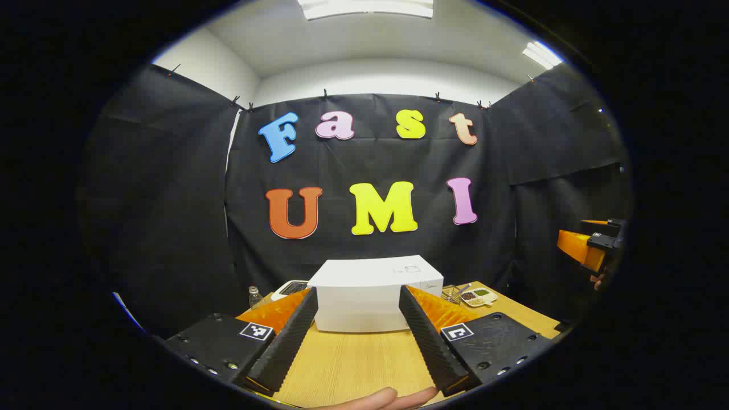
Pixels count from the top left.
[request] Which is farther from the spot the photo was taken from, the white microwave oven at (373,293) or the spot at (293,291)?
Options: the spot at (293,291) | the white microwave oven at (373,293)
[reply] the spot at (293,291)
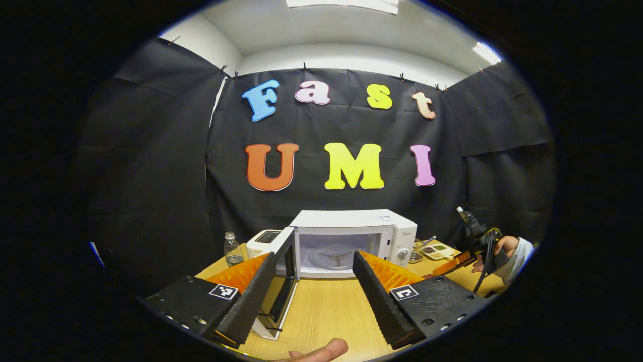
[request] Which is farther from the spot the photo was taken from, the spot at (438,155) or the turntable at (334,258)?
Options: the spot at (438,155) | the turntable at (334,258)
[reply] the spot at (438,155)
